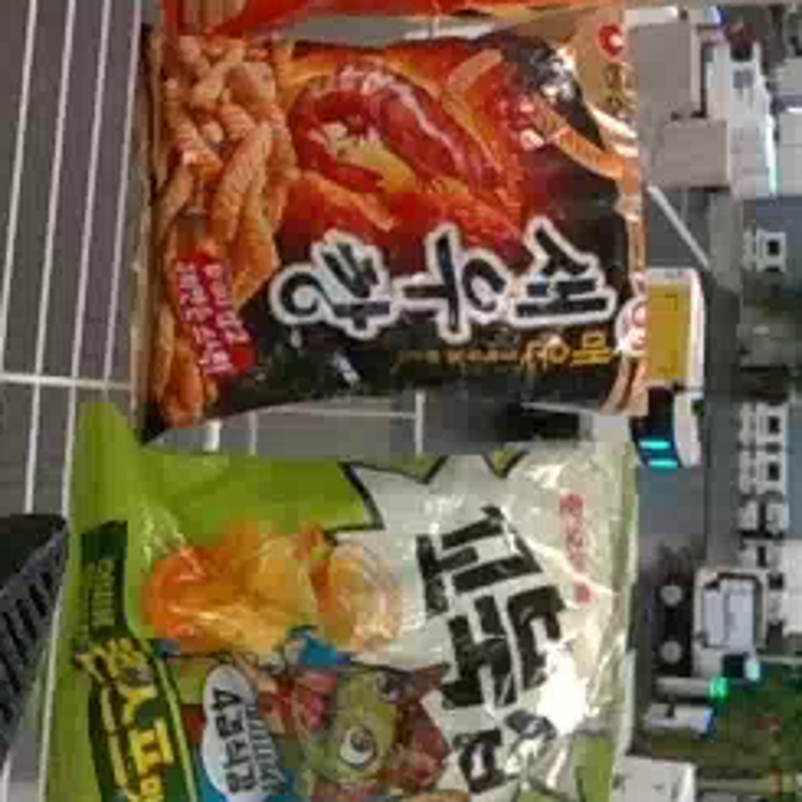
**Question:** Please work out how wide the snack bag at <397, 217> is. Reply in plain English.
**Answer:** It measures about 13.8 cm.

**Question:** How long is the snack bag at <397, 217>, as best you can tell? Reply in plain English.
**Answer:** Roughly 19.8 cm at its longest.

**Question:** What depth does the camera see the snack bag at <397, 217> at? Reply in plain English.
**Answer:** I'd say 50.8 cm.

